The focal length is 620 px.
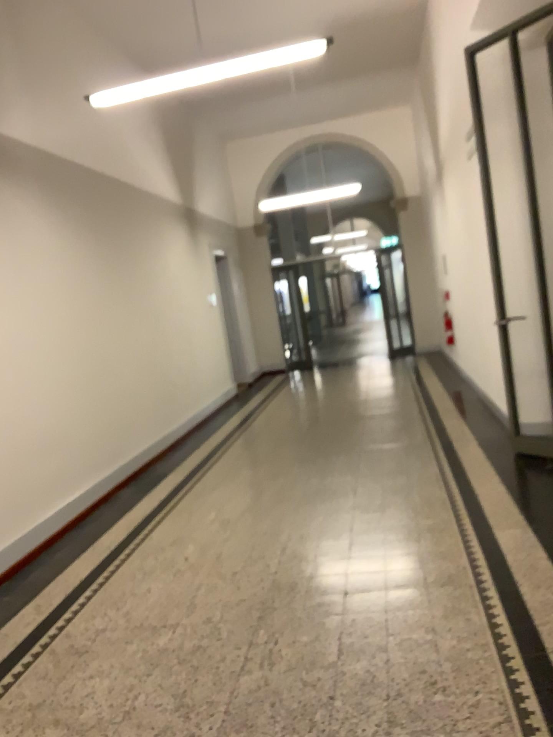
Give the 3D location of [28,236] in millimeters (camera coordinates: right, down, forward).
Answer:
(-1901, -996, 4770)

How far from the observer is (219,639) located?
281 cm

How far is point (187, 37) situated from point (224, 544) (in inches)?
121

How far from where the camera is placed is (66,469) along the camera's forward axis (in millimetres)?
4844

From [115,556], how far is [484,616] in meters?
2.35

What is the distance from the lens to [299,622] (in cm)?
286

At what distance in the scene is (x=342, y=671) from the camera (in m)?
2.44

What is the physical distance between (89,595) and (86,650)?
0.60m

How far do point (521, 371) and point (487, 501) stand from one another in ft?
4.06

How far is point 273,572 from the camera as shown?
340cm

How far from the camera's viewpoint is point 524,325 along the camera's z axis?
456 cm

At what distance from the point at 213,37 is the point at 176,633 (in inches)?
129

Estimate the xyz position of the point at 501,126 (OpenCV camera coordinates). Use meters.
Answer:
(1.65, -1.77, 4.61)

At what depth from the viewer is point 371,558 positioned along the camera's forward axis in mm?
3385

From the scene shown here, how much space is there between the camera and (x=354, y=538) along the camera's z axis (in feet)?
12.1

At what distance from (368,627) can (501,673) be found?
606 mm

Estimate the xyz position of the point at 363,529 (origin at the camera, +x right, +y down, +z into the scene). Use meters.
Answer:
(0.52, 0.99, 3.80)

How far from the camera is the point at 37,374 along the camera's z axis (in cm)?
465
